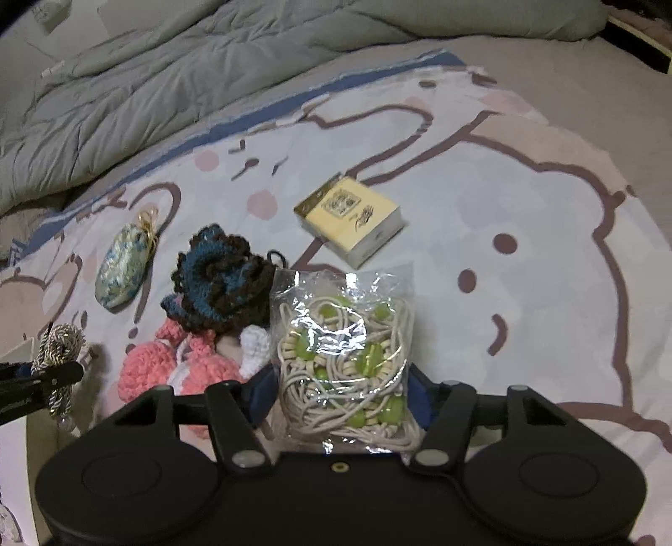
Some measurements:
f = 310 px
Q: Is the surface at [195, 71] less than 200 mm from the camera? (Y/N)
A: N.
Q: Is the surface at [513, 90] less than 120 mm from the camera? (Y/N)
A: N.
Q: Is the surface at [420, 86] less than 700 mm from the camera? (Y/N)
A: Y.
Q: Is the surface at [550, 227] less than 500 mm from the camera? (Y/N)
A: Y.
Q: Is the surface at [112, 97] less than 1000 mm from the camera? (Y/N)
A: Y.
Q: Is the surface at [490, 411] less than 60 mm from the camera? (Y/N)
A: N.
